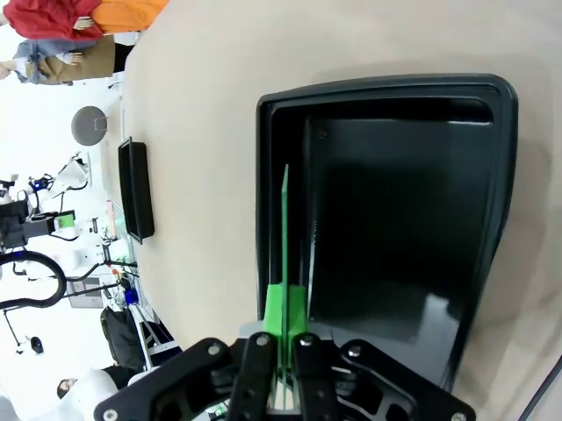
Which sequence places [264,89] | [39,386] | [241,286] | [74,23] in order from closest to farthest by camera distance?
[264,89] < [241,286] < [74,23] < [39,386]

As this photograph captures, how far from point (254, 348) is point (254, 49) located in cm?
21.5

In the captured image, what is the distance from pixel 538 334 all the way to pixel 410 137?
0.359 ft

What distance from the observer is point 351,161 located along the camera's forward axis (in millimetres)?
166

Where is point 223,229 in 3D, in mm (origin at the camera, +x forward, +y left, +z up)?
(307, 56, -10)

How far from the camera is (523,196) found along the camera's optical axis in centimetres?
9.8

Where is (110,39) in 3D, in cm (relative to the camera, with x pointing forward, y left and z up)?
(182.1, 126.1, 134.5)

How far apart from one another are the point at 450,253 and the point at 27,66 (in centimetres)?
256.5

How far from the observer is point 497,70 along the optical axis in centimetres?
9.5

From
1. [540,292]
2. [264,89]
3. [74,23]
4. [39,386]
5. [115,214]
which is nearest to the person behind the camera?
[540,292]

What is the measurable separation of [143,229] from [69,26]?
1644mm

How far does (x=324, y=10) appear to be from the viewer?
16.0 cm

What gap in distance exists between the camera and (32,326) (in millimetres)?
2186

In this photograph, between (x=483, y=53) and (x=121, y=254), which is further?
(x=121, y=254)

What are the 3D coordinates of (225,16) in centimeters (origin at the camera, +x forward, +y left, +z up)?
(24.8, 5.1, 19.0)

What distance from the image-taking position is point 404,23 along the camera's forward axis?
12.3 centimetres

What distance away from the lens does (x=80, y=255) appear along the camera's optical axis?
1.479 metres

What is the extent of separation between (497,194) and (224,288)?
0.290 meters

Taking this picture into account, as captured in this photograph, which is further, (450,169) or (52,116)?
(52,116)

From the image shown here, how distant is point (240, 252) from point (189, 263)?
154 millimetres

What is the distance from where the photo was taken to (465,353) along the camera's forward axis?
126 millimetres

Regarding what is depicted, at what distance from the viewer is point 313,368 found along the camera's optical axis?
0.089 meters

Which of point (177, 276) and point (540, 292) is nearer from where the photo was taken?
point (540, 292)
